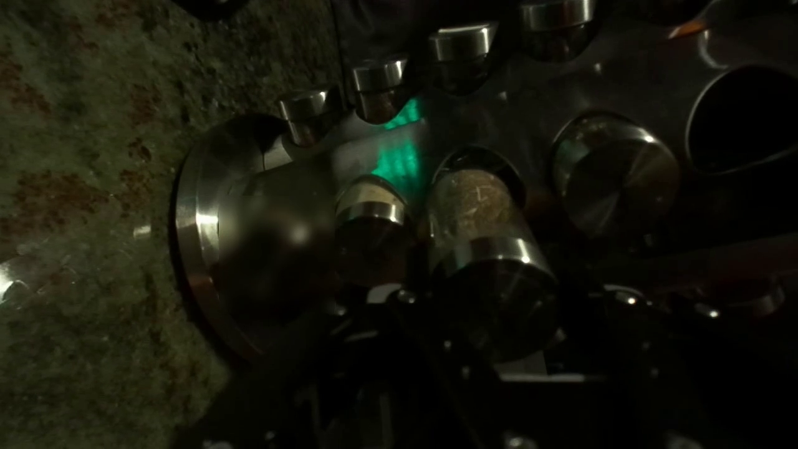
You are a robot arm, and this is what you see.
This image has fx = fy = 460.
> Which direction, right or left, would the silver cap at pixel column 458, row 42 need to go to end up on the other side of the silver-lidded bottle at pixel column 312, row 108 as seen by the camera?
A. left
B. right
A.
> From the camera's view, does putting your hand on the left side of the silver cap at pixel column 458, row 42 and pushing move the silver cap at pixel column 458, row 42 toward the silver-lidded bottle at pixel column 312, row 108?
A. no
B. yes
A.
